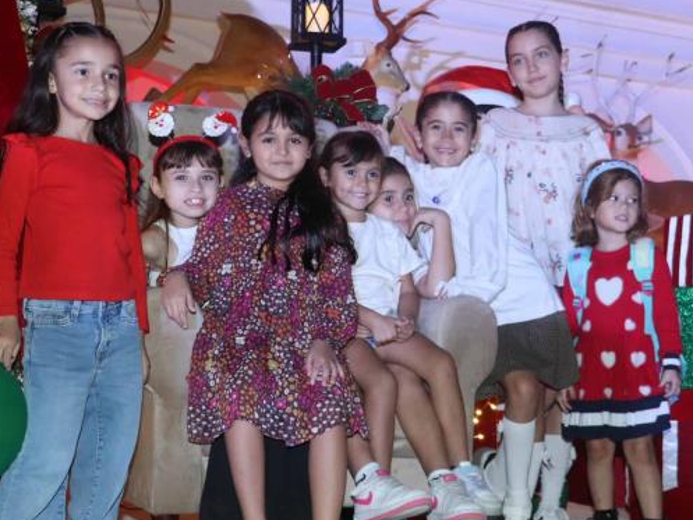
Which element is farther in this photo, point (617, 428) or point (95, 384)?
point (617, 428)

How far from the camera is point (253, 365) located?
10.4 ft

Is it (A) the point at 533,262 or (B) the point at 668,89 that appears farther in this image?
(B) the point at 668,89

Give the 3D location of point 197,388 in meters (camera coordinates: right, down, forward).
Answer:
(-0.36, 0.31, 3.22)

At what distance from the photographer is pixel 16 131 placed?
9.99 ft

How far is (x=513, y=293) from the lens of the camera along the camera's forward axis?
397 cm

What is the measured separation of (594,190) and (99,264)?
1581 mm

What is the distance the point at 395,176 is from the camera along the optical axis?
3882 millimetres

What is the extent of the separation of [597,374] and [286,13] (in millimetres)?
4240

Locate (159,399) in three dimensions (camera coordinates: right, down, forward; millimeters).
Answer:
(-470, 351, 3399)

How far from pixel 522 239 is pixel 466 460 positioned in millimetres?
847

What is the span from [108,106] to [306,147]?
57cm

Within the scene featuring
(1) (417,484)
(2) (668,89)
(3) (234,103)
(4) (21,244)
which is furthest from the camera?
(2) (668,89)

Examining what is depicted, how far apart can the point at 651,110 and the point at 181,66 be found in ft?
12.2

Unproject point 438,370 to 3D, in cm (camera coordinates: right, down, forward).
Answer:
(25, 29, 360)

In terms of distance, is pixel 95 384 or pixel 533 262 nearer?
pixel 95 384

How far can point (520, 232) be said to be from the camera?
4.17m

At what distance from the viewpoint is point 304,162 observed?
3.40 metres

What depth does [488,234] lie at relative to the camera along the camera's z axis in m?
3.94

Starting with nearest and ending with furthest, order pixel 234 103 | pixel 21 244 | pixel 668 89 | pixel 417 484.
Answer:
pixel 21 244 → pixel 417 484 → pixel 234 103 → pixel 668 89

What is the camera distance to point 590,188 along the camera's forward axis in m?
3.93

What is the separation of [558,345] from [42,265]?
161 centimetres

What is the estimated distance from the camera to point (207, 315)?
330 cm
